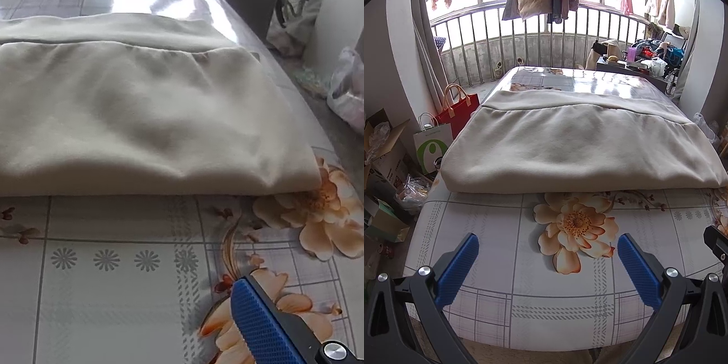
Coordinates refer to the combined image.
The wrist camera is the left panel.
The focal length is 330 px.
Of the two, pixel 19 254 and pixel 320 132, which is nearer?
pixel 19 254

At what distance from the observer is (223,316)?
0.614 ft

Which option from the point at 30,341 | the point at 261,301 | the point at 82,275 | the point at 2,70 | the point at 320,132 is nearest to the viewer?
the point at 261,301

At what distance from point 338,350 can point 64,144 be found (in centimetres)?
19.2

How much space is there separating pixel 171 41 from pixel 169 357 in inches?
11.23

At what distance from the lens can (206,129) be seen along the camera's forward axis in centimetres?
25.1

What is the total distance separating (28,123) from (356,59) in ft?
4.48

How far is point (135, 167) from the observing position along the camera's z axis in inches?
8.35

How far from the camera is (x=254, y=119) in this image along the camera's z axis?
0.28 meters

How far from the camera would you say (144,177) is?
0.21 metres

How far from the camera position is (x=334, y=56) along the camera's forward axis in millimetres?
1336

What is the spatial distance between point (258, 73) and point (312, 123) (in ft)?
0.25

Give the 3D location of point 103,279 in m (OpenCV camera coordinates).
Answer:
(-0.045, 0.057, 0.185)

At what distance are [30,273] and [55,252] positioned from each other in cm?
2.1

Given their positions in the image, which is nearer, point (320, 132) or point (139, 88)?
point (139, 88)

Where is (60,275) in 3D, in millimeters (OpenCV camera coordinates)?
(-69, 55, 179)

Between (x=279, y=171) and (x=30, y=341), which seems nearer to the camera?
(x=30, y=341)

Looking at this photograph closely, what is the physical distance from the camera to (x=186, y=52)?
0.32 meters

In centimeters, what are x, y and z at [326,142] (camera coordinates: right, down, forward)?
(14.9, -3.9, 31.5)

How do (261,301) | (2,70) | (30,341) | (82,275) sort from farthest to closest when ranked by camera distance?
(2,70), (82,275), (30,341), (261,301)

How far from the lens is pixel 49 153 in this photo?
0.655ft

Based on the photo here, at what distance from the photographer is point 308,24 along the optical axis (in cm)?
142.5

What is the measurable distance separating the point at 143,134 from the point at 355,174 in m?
1.07
